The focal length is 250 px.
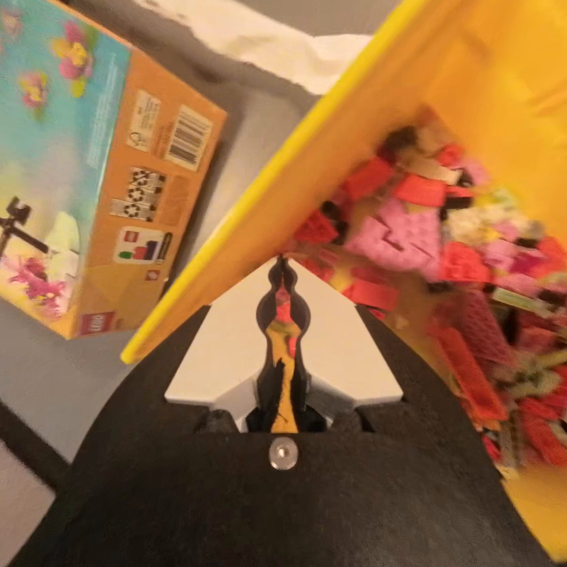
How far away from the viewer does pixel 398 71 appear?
0.09 meters

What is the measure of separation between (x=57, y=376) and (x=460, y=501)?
0.41 m

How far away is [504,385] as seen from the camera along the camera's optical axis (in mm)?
177

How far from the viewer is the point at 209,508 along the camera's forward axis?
43 mm

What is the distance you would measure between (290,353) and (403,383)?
0.481 ft

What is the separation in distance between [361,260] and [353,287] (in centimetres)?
2.0

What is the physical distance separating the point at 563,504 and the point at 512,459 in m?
0.03

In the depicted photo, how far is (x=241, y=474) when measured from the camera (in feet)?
0.15

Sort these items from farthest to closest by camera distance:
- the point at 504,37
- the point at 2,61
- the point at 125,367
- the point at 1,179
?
the point at 125,367, the point at 1,179, the point at 2,61, the point at 504,37

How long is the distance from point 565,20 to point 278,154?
9.7 cm

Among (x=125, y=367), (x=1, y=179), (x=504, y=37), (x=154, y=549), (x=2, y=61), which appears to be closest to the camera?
(x=154, y=549)

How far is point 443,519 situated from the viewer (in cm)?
4.1

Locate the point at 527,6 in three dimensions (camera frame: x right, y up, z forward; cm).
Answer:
(8.0, 9.0, 8.0)

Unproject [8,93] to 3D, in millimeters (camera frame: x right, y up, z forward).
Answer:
(-150, 104, 138)

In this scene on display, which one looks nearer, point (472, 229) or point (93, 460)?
point (93, 460)

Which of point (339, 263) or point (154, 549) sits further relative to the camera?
point (339, 263)

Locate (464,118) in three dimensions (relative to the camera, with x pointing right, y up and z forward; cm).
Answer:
(10.0, 9.1, 13.4)

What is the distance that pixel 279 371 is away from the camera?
0.681ft

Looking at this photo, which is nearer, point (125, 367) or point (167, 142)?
point (167, 142)

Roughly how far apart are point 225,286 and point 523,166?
174 millimetres

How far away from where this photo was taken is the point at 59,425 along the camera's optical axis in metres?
0.34

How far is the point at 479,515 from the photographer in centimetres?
4.2

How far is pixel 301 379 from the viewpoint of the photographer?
0.246 feet
